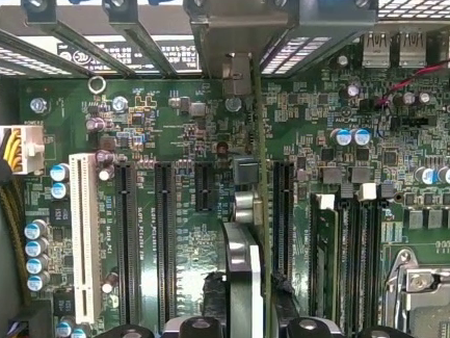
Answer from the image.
**What distance separates the motherboard at (395, 129) from the camera? (Unit: cm) A rough figure will do.**
21 cm.

**What distance separates the surface at (274, 175) from the camera? (Unit: cm) A rough figure will do.**
21 cm.

**What distance separates the surface at (410, 170) from the camera? (Unit: cm) A rough figure will do.**
22 cm.

**What distance separates the surface at (18, 106) from the camera? (Unit: cm) A rough figure will do.**
21 cm.

**What distance separates the surface at (367, 130) from the camera? (Unit: cm) A rough figure will do.**
21 cm.

**What distance separates the surface at (54, 203) from the camera? (Unit: cm) A rough figure will do.**
21 cm.

**The surface at (168, 250) is how far from the camera? (Unit: cm) A rough figure will do.**
22 cm.

